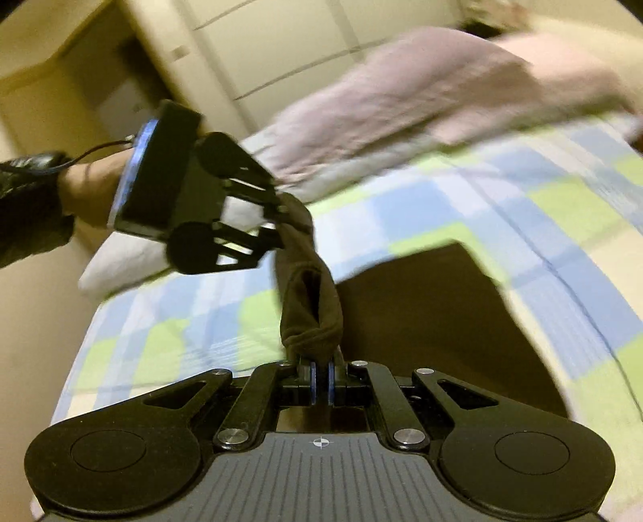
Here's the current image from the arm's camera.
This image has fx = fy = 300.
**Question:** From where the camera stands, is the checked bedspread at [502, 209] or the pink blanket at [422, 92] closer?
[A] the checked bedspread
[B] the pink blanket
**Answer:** A

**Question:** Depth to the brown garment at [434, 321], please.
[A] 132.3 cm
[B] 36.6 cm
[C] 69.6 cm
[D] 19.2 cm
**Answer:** B

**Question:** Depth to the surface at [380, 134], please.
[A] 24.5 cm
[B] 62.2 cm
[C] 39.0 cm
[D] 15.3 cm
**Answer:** B

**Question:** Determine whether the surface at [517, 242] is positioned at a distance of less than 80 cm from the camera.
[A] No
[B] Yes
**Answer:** B

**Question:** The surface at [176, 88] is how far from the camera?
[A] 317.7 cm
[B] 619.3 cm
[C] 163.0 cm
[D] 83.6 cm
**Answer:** C

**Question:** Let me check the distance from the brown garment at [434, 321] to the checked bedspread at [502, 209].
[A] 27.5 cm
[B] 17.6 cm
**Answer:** A

